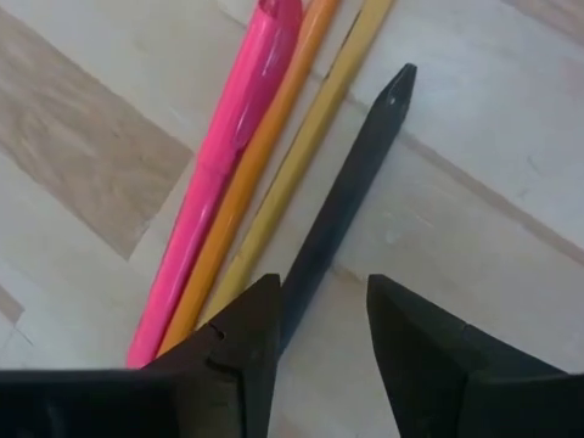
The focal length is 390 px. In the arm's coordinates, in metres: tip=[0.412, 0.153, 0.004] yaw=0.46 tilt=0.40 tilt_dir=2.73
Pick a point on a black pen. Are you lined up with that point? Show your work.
Black pen: pixel (336, 225)
Going straight down, the gripper lands at: (332, 277)
Error right in the image ≈ 0.002 m
Error up in the image ≈ 0.017 m
Image right, in the arm's axes = (cos(yaw), sin(yaw)) = (cos(0.46), sin(0.46)) = (0.896, 0.444)
Image up, in the arm's axes = (-sin(yaw), cos(yaw)) = (-0.444, 0.896)
Move = error right × image right + error up × image up = 0.002 × (0.896, 0.444) + 0.017 × (-0.444, 0.896) = (-0.006, 0.016) m
Goal = tip + move = (0.412, 0.153) + (-0.006, 0.016) = (0.406, 0.169) m
Distance to move = √((-0.006)² + 0.016²) = 0.017 m
Lined up (within 0.02 m)? 0.017 < 0.02, so yes
